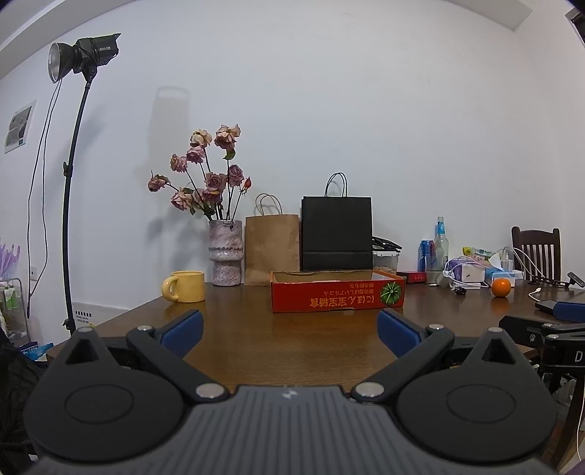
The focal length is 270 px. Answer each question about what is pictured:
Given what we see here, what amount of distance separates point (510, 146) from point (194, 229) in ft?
5.427

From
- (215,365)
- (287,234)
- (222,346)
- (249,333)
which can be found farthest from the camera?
(287,234)

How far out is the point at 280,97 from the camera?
106.2cm

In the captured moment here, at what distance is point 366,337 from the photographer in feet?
1.412

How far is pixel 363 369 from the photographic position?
31.4cm

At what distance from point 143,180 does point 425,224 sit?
124.3cm

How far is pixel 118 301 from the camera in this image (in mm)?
1075

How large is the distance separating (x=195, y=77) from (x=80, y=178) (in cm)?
77.8

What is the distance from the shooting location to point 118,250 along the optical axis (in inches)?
42.26

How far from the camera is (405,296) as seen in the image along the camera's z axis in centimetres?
74.6

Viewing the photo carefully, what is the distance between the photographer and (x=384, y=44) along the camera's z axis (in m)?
1.058

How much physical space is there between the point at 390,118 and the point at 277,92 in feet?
1.671

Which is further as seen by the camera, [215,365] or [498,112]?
[498,112]

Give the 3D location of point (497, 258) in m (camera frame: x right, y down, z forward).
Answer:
(0.762, 0.053, 0.802)

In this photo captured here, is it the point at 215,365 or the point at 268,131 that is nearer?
the point at 215,365

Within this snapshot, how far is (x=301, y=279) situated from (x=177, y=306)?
374 mm

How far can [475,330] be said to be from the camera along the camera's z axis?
0.401 meters

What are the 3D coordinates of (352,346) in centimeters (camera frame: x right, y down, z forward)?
(9.4, 15.9, 39.6)

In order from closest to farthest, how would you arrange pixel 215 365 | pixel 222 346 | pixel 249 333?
pixel 215 365 → pixel 222 346 → pixel 249 333

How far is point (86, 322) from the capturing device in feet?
3.504

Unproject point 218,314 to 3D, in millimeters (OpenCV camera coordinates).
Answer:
(-163, 158, 583)

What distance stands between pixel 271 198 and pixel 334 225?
0.279 m

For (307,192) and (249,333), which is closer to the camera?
(249,333)
